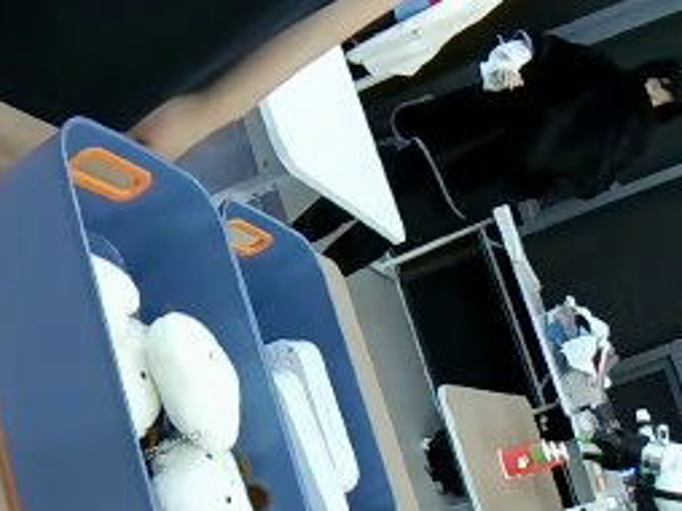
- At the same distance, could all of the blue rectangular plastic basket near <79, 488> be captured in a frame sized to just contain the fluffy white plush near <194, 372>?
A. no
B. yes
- A.
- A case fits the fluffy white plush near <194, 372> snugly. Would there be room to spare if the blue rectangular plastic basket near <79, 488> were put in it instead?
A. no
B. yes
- A.
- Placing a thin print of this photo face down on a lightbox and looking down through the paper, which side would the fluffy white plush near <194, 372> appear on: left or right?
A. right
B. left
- A.
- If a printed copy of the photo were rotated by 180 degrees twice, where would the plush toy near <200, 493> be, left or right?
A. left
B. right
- A.
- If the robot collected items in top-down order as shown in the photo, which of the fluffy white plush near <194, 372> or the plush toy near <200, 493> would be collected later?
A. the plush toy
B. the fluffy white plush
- A.
